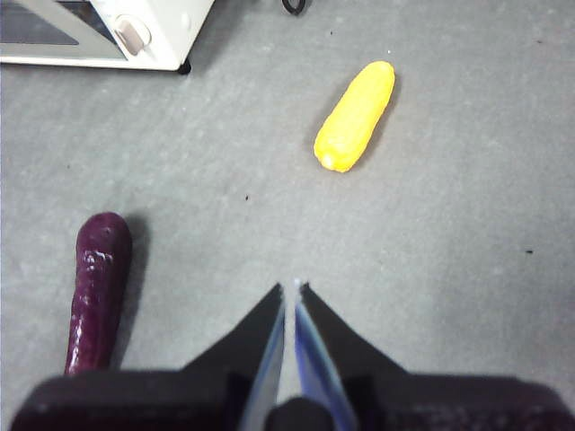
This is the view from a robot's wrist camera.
Q1. Starting your eye at the yellow corn cob in the image and moving it to the eggplant, does your gaze move left or right?
A1. Left

Q2. If the robot grabbed the eggplant when it meant to grab the yellow corn cob, did it err to the left or right?
A2. Left

